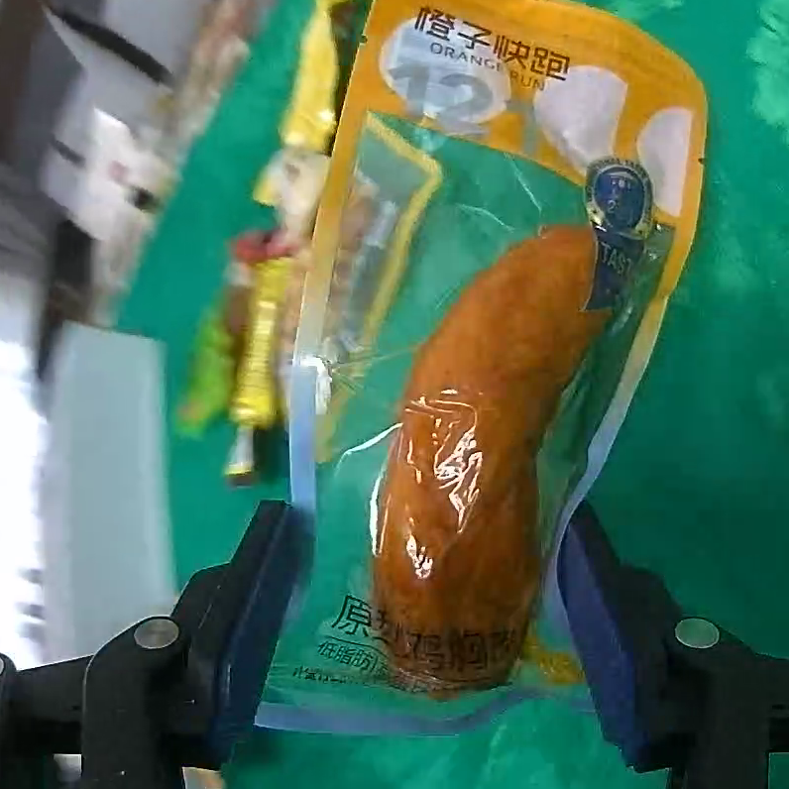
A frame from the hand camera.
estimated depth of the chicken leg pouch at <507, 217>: 4 in
